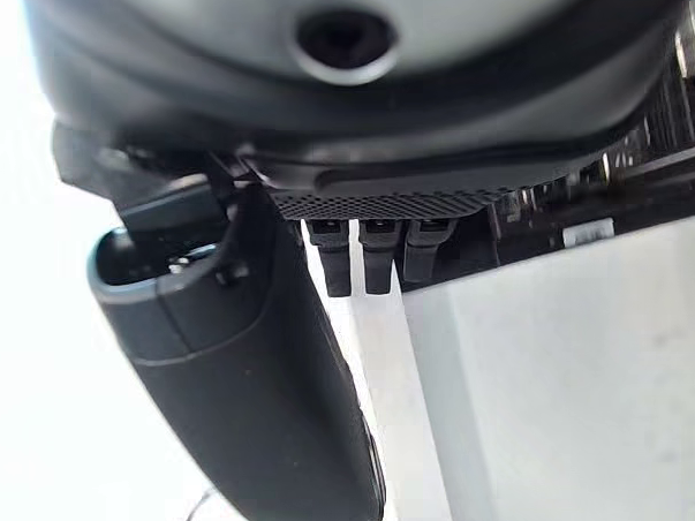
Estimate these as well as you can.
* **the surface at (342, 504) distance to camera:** 8 cm.
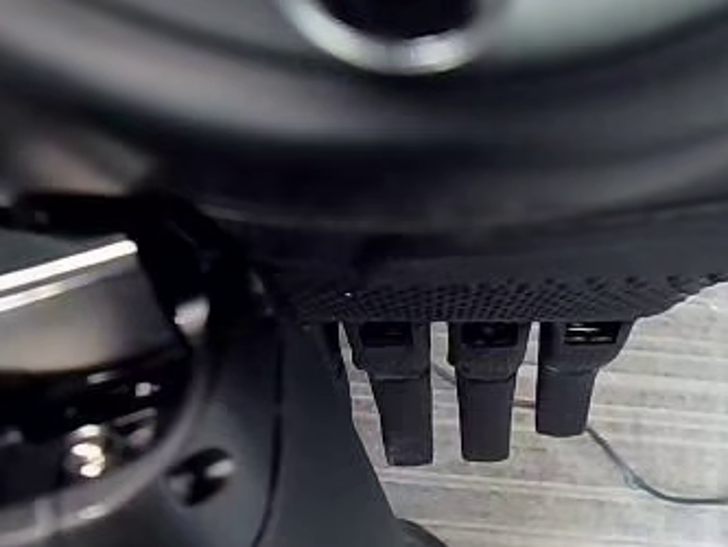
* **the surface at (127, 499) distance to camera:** 5 cm.
